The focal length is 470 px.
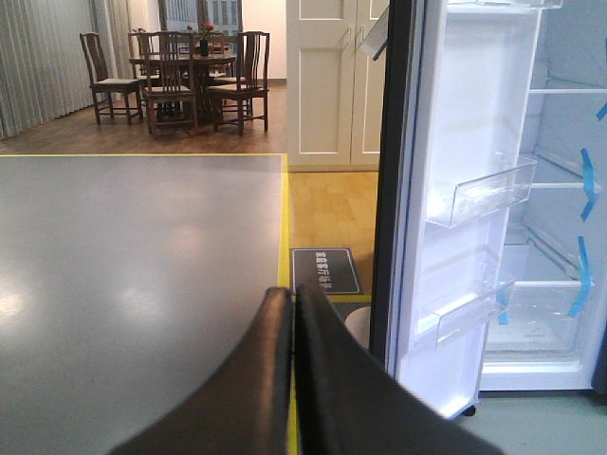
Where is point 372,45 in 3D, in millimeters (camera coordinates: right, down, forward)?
(204, -410, 1196)

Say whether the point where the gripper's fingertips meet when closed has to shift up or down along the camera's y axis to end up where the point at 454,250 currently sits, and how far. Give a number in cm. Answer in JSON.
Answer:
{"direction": "down", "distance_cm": 6.5}

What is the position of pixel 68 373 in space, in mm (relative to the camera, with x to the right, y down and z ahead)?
(-719, 538, 1521)

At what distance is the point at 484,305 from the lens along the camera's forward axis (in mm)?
1135

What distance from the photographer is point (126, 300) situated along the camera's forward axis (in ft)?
6.303

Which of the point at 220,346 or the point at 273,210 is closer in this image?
the point at 220,346

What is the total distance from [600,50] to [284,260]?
4.824ft

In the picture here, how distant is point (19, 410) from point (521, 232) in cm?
170.9

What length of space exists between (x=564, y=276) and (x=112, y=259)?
6.238 ft

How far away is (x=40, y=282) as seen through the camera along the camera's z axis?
207.9 centimetres

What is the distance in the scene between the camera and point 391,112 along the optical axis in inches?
33.49

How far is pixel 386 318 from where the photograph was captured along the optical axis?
970 mm

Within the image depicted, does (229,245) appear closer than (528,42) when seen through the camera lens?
No

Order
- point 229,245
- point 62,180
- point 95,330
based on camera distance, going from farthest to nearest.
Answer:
point 62,180 > point 229,245 > point 95,330

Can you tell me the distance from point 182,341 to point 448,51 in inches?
51.32

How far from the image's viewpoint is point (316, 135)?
148.00 inches

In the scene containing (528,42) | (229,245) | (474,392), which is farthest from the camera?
(229,245)

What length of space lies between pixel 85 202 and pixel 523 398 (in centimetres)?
269.8

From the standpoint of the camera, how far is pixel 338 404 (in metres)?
0.069

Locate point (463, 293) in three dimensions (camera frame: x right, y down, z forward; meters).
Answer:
(0.397, 0.201, 1.093)

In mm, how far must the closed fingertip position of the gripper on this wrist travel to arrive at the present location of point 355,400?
52

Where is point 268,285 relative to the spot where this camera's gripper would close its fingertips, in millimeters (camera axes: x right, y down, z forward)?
(-101, 310, 1899)

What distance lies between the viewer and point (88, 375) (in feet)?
4.953

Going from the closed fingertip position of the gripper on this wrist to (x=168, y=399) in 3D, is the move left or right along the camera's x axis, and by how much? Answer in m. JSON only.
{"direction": "left", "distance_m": 0.369}

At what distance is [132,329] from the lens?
5.706 feet

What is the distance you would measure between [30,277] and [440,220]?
76.36 inches
